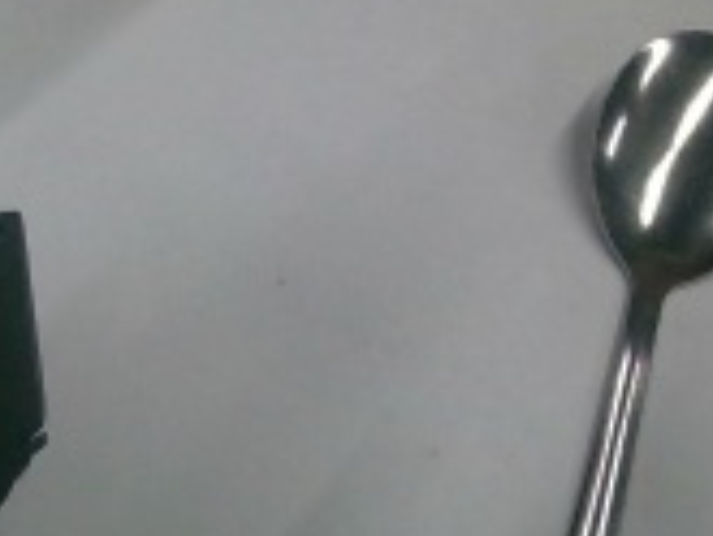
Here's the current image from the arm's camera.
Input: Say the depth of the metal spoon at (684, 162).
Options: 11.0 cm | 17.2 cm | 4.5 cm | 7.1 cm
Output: 17.2 cm
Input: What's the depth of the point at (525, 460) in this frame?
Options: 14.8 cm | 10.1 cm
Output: 14.8 cm
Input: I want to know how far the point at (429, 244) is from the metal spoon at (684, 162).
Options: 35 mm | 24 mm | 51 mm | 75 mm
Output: 51 mm
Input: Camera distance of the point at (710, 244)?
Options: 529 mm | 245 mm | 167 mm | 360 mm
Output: 167 mm
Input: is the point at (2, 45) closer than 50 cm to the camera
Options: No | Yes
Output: Yes
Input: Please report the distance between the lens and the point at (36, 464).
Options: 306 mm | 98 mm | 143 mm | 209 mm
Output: 143 mm
